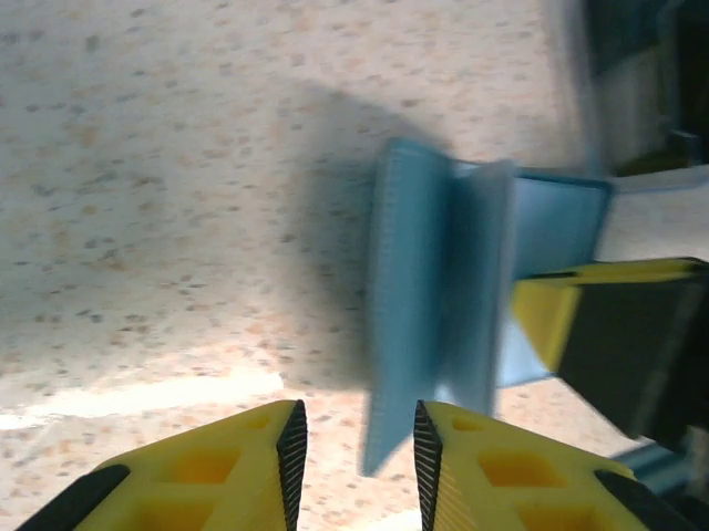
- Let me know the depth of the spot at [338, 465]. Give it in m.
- I'd estimate 0.174 metres.
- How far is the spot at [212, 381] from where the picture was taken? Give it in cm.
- It's about 14.4 centimetres away.
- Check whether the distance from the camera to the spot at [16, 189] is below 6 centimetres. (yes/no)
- no
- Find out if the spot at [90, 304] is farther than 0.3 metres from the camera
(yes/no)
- no
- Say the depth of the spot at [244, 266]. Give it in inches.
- The spot at [244, 266] sits about 5.6 inches away.
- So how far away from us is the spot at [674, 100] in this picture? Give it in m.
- 0.184 metres or so.
